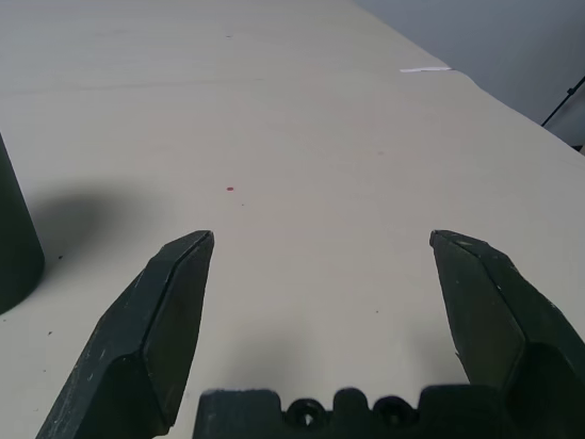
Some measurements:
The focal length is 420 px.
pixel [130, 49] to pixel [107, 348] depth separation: 45 centimetres.
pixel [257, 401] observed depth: 6 centimetres.
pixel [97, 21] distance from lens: 65 centimetres.
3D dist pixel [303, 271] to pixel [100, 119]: 25 centimetres.
